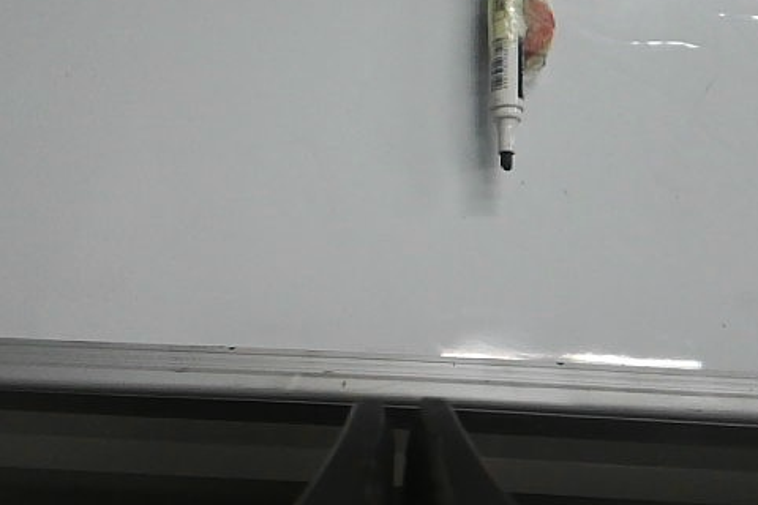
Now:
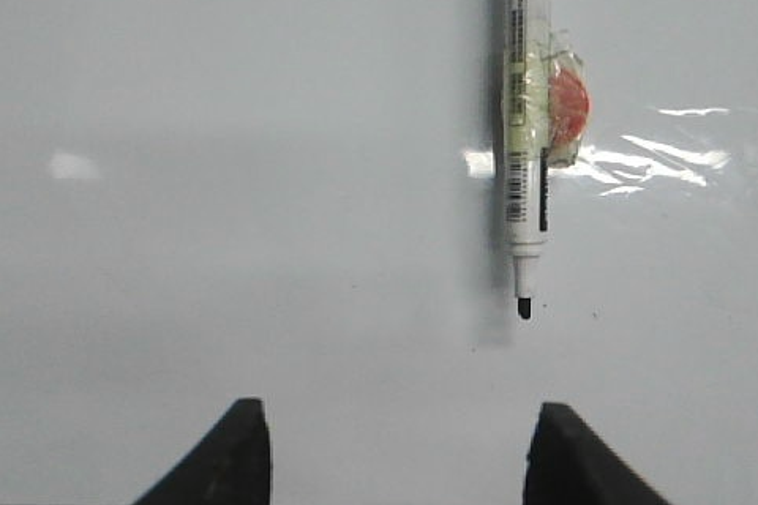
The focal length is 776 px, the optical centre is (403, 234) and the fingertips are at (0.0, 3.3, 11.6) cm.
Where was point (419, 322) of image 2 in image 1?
[417, 192]
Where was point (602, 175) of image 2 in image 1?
[568, 83]
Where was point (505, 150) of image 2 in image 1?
[490, 42]
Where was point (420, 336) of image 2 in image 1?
[418, 204]
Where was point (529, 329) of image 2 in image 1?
[511, 200]
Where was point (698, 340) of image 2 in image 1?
[653, 215]
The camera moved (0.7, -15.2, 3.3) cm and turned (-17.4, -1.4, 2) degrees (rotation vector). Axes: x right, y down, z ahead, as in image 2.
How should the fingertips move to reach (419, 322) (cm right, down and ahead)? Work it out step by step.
In image 1: (417, 192)
Lens distortion: small
With the camera's turn undone = (417, 192) rotated by (17.4, 1.4, -2) degrees = (432, -57)
Shift in y = -57 − 322 = -379 px
Pixels from centre = -57 − 234 = -291 px
Depth = (focal length × move down − pixels from centre × move ahead) ÷ shift = (776 × (-15.2) − (-291) × 3.3) ÷ (-379) = (-11795.2 − (-960.3)) ÷ (-379) = -10834.9 ÷ (-379) = 28.6 cm
Right of the camera = (x − centre x) × depth ÷ focal length = (419 − 403) × 28.6 ÷ 776 = 0.6 cm
Down from the camera = (y − centre y) × depth ÷ focal length = (322 − 234) × 28.6 ÷ 776 = 3.2 cm
From the fingertips = (right, down, depth) − fingertips = (0.6, 3.2, 28.6) − (0.0, 3.3, 11.6) = (0.6, -0.1, 17.0) cm
Is that point where the fingertips would close? no
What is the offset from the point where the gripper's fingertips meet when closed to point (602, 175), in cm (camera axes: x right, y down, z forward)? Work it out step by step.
In image 1: (568, 83)
Lens distortion: small
With the camera's turn undone = (568, 83) rotated by (17.4, 1.4, -2) degrees = (598, -195)
Shift in y = -195 − 175 = -370 px
Pixels from centre = -195 − 234 = -429 px
Depth = (focal length × move down − pixels from centre × move ahead) ÷ shift = (776 × (-15.2) − (-429) × 3.3) ÷ (-370) = (-11795.2 − (-1415.7)) ÷ (-370) = -10379.5 ÷ (-370) = 28.1 cm
Right of the camera = (x − centre x) × depth ÷ focal length = (602 − 403) × 28.1 ÷ 776 = 7.2 cm
Down from the camera = (y − centre y) × depth ÷ focal length = (175 − 234) × 28.1 ÷ 776 = -2.1 cm
From the fingertips = (right, down, depth) − fingertips = (7.2, -2.1, 28.1) − (0.0, 3.3, 11.6) = (7.2, -5.4, 16.5) cm
Is that point where the fingertips would close? no
